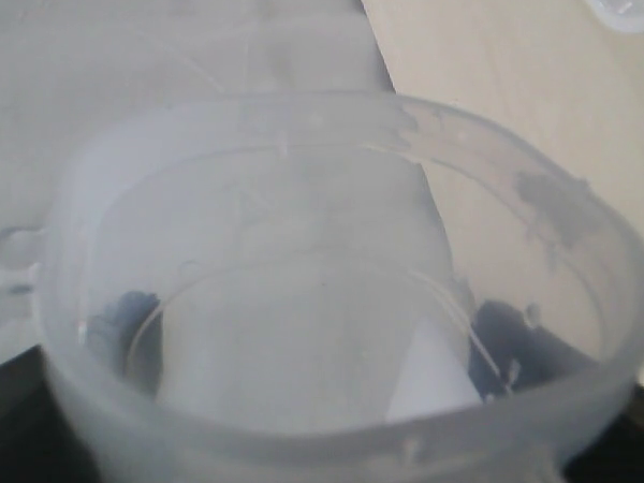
1. What's the range from the camera to the spot at (83, 118)? In cm, please.
around 51.6cm
2. I need to know: is the spot at (286, 94) over 20cm from the camera? Answer yes or no.
yes
3. Please verify whether the lens is less than 100cm from the spot at (243, 96). Answer yes or no.
yes
4. Range to the spot at (570, 128)? In cm, please.
around 27.1cm
5. Tell me: the spot at (144, 59) or the spot at (620, 5), which is nearer the camera?
the spot at (620, 5)
6. In this picture, how far from the camera is the spot at (140, 101)? In cm, please.
around 52.8cm
